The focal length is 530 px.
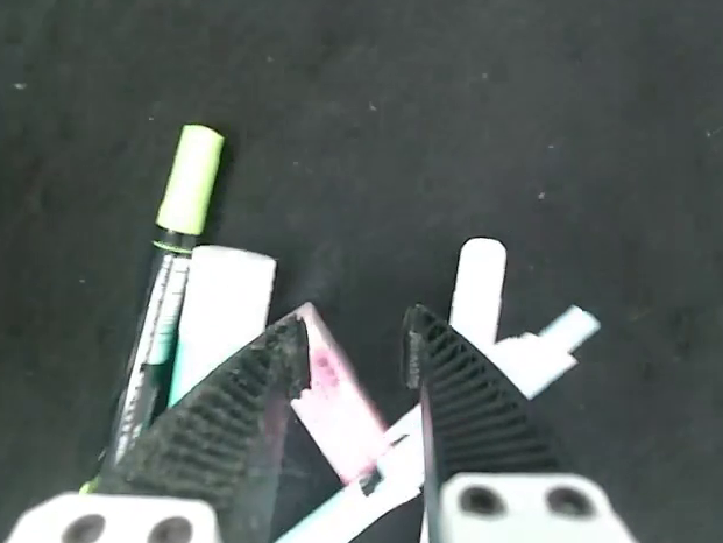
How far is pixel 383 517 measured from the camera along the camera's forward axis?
0.540 ft

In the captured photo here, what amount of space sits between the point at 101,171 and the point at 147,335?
44 millimetres

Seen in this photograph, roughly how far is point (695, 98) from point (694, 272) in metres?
0.05

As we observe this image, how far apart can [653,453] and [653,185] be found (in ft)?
0.28

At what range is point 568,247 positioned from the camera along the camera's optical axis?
0.520 ft

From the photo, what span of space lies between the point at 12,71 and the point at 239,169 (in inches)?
2.34

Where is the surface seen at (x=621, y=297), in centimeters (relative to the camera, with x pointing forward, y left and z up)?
(16.4, -7.9, -0.8)

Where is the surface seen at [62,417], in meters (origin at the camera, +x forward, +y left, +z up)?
(0.146, 0.083, -0.041)

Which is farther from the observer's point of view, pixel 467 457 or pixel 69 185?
pixel 69 185

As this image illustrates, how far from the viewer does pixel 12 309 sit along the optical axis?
0.457 ft

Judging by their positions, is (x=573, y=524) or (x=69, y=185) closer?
(x=573, y=524)

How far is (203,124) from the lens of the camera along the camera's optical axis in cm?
13.8

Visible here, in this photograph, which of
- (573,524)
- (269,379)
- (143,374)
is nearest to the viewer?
(573,524)

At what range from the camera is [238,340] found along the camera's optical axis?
0.14m

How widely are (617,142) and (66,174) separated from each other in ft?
0.50

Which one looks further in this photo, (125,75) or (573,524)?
(125,75)

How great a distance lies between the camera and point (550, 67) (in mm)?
148

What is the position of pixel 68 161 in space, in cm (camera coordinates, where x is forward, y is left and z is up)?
(13.5, 7.6, 2.8)

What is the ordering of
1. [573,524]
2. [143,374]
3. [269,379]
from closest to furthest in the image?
[573,524] < [269,379] < [143,374]

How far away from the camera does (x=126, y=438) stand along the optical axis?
142 millimetres

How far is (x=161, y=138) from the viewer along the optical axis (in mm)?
137

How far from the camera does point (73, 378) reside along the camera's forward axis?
0.475 feet

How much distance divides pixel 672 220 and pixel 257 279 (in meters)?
0.12
